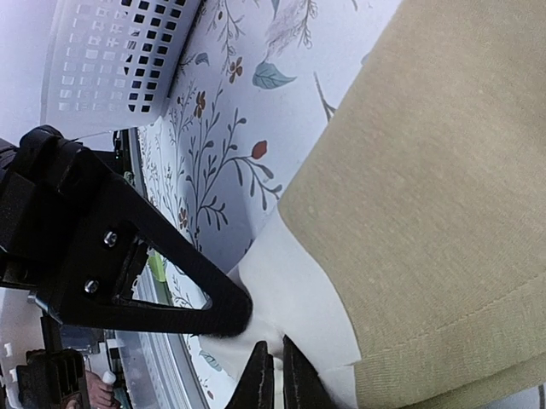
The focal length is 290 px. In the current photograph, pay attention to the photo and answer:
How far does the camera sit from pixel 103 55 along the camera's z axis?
0.536ft

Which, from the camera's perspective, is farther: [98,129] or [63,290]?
[98,129]

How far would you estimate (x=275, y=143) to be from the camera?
0.112 meters

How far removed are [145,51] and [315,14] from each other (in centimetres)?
15.0

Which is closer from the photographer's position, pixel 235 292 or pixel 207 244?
pixel 235 292

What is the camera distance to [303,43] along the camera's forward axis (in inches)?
3.98

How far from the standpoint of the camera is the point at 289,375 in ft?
0.233

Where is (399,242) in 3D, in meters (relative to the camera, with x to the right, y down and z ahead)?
(0.028, 0.009, 0.061)

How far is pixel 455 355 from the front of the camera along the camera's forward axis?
0.154 ft

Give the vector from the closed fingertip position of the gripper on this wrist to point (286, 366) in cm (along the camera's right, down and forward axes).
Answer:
(0.2, -0.4, -1.7)

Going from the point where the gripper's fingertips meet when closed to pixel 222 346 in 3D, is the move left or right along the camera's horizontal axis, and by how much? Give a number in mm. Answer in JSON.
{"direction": "left", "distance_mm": 25}

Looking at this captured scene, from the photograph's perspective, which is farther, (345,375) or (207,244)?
(207,244)

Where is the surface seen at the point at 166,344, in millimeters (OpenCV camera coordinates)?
(-97, 129, 230)

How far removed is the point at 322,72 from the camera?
0.093 m

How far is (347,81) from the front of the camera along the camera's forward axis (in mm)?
84

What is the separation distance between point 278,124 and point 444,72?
0.228ft

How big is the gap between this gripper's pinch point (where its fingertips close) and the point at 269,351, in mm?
5

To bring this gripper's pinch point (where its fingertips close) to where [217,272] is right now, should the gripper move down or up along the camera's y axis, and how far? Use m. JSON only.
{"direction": "up", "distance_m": 0.025}

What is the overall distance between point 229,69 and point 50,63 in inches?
4.82

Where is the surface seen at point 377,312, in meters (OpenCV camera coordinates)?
(0.025, 0.026, 0.064)

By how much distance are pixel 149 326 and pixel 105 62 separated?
7.06 inches

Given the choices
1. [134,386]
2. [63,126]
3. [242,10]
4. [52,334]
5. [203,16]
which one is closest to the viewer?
[52,334]

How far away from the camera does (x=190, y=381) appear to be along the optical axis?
0.207 m

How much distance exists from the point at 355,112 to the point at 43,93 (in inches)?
7.69

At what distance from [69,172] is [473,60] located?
121mm

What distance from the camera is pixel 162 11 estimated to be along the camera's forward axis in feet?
0.565

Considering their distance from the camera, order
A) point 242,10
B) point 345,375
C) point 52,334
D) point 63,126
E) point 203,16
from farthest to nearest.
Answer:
1. point 203,16
2. point 63,126
3. point 242,10
4. point 52,334
5. point 345,375
